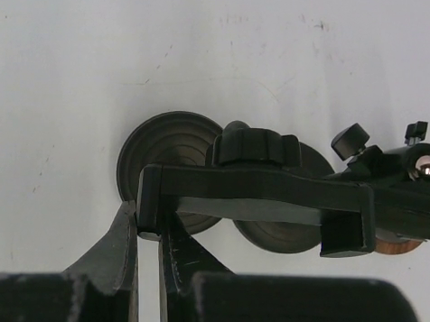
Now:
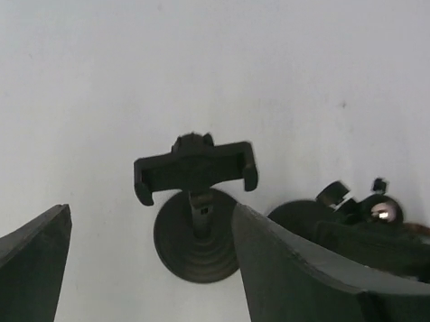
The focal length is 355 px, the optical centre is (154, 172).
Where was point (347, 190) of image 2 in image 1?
[368, 136]
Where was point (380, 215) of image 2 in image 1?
[425, 170]
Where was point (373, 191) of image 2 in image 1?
[409, 138]
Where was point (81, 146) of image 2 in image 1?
[1, 70]
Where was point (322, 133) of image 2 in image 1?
[298, 60]
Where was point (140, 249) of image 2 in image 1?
[89, 202]
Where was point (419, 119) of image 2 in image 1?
[398, 46]
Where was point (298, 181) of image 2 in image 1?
[272, 116]
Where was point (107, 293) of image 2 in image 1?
[51, 258]
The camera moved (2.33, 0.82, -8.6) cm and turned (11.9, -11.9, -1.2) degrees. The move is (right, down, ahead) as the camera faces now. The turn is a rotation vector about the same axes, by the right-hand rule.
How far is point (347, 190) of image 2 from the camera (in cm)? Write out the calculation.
Same point in image 1: (368, 136)
Lens distortion: small
With the camera's turn undone = (368, 136) rotated by (-11.9, 11.9, 1.2) degrees = (486, 217)
Shift in x = 486 - 347 = 139 px
Pixels from centre = 486 - 154 = 332 px
Depth = (focal length * move right - pixels from centre * move ahead) / shift = (355 * 2.33 - 332 * (-8.6)) / 139 = (827.15 - (-2855.2)) / 139 = 3682.35 / 139 = 26.5 cm
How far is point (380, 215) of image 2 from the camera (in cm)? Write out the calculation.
Same point in image 1: (425, 170)
Lens distortion: too large to triangulate
Estimated depth: about 22.7 cm
